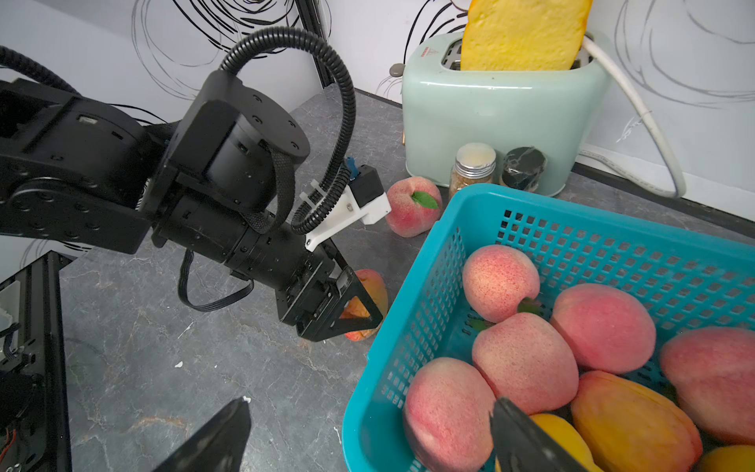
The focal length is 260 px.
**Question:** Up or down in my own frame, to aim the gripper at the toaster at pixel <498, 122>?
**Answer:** up

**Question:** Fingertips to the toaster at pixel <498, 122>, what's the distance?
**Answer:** 30.5 cm

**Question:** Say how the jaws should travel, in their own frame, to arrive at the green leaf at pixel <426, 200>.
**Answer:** right by 6.8 cm, down by 2.4 cm, forward by 25.2 cm

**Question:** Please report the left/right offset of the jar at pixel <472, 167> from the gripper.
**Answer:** right by 10.7 cm

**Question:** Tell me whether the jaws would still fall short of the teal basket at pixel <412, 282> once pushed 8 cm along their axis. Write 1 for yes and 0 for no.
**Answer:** 1

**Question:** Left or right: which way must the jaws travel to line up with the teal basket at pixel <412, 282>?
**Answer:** right

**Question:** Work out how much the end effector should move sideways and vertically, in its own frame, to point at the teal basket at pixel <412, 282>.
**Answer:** right by 3.6 cm, down by 5.2 cm

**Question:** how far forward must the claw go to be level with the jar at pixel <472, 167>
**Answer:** 22.1 cm

